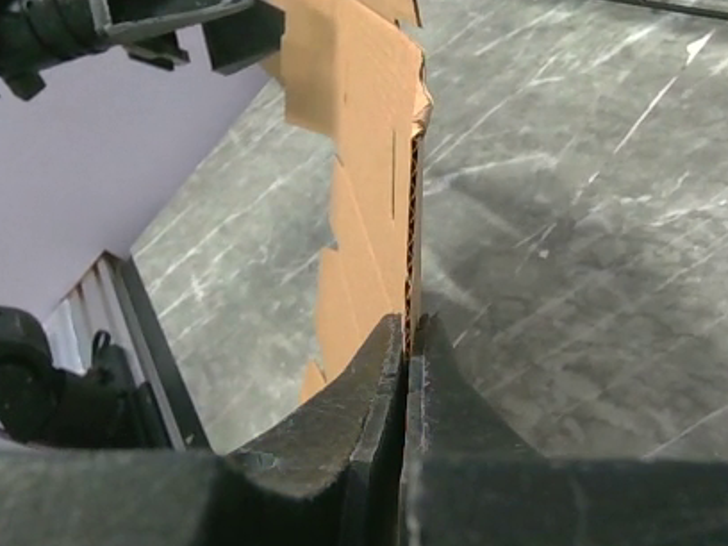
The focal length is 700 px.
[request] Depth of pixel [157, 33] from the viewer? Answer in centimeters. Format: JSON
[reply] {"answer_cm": 40.9}
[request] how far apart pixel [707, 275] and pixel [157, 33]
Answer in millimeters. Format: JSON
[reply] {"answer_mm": 328}
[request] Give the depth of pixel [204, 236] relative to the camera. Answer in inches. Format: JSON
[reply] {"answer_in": 28.5}
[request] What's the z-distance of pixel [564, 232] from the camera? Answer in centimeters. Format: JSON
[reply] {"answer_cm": 40.7}
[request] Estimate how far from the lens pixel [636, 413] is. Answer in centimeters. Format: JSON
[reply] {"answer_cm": 32.2}
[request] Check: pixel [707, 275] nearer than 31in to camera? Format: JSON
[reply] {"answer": true}
